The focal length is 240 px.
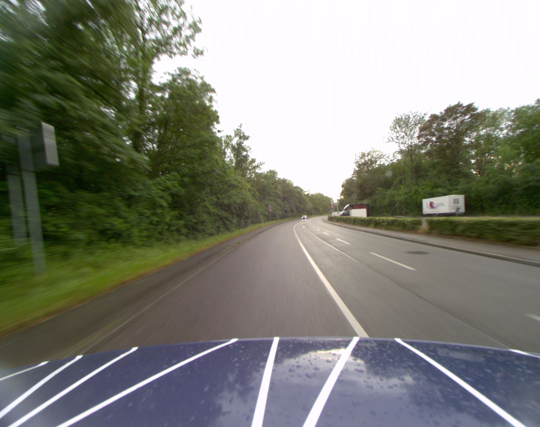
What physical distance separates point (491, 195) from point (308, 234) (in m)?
25.7

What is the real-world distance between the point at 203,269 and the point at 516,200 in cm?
3411

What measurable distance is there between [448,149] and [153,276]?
166ft

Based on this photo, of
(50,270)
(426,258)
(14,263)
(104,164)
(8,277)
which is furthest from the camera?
(104,164)

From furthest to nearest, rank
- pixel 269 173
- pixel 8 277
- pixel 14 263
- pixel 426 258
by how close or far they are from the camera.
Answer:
pixel 269 173 > pixel 426 258 > pixel 14 263 > pixel 8 277

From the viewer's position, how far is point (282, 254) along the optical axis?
34.5 feet

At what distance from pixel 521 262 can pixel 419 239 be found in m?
5.80

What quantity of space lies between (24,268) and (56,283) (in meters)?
1.42

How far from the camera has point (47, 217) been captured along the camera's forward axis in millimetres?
8463

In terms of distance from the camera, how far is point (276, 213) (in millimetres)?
61925

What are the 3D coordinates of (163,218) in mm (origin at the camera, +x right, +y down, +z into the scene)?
(-5397, 287, 12252)

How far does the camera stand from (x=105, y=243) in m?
9.81

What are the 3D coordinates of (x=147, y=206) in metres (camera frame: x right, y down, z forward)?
(-6.06, -0.34, 11.93)

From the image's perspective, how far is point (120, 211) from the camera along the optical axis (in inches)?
388

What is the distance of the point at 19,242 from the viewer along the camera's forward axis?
7081mm

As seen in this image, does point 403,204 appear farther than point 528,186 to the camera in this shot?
Yes

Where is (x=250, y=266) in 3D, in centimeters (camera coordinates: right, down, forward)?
(-65, 181, 794)

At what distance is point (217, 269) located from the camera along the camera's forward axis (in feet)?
25.6

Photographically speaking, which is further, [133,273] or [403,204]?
[403,204]

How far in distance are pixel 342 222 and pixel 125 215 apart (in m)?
29.6

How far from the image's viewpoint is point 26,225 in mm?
6915

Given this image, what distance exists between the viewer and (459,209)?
3091 centimetres

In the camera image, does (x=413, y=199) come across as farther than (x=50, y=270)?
Yes
